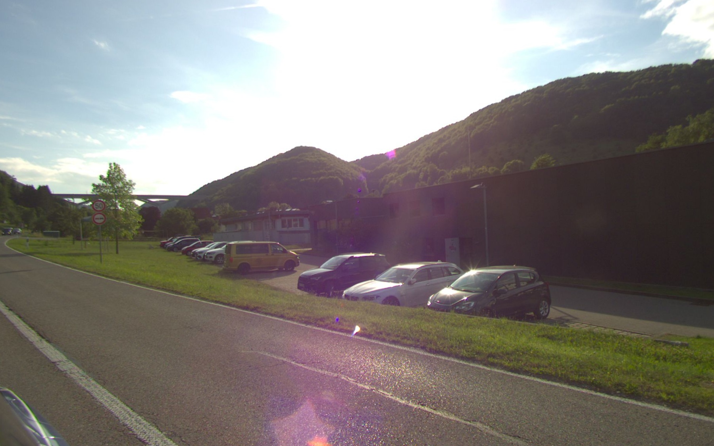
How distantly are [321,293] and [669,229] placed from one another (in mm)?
14695

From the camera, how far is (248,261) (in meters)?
24.2

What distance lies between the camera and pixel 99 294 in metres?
9.52

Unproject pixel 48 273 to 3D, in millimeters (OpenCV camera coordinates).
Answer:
(-11614, 1844, 14680)

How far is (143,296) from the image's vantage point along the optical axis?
9.25 m

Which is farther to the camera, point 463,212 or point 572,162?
point 463,212

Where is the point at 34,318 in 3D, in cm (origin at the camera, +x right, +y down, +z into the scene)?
(-561, 161, 677)

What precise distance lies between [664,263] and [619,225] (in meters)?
2.31

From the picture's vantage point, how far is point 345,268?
642 inches

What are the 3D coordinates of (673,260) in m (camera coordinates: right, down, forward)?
(13.14, 1.52, 16.69)

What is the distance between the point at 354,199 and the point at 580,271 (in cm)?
2115

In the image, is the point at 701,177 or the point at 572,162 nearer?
the point at 701,177

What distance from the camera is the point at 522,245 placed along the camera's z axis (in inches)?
887

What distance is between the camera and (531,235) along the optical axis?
2201 cm

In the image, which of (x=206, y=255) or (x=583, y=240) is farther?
(x=206, y=255)

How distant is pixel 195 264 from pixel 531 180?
24860 millimetres

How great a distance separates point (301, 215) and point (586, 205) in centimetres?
4873

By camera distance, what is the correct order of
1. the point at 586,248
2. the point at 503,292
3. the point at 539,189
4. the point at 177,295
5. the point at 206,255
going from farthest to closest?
the point at 206,255 > the point at 539,189 > the point at 586,248 > the point at 503,292 > the point at 177,295

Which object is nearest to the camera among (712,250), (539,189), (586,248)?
(712,250)

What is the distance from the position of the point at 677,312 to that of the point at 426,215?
1796 centimetres

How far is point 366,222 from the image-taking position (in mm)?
35595

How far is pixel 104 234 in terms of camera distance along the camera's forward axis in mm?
35366

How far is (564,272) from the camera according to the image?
20607mm
